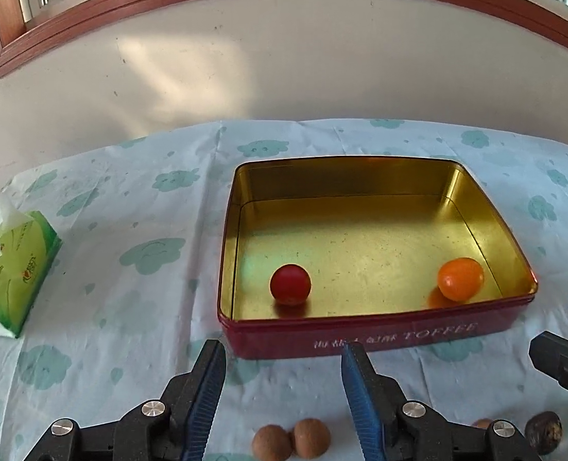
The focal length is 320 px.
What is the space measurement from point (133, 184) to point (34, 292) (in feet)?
0.623

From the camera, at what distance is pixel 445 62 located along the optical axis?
49.3 cm

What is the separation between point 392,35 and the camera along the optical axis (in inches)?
18.58

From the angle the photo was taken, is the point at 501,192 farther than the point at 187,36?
No

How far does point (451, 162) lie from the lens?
298mm

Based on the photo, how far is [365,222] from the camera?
0.305 meters

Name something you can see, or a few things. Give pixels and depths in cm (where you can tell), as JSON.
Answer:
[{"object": "table", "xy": [115, 307], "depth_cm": 24.4}, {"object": "tissue pack", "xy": [6, 271]}, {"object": "tin", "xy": [376, 329], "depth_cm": 18.4}]

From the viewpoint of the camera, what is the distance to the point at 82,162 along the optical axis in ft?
1.485

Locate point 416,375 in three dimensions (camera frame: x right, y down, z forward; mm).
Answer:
(93, 99, 190)

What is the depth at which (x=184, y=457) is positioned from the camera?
0.059 m

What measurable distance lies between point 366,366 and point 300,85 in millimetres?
557

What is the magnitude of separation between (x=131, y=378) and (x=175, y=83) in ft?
1.760

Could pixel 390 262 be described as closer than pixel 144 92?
Yes

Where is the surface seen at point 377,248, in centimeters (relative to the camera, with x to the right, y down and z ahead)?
(8.5, 1.6, 27.8)

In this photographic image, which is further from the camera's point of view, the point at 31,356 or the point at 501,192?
the point at 501,192

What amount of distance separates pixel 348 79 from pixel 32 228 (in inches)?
21.69

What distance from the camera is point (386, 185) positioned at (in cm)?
32.5

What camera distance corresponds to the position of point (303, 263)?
0.270m
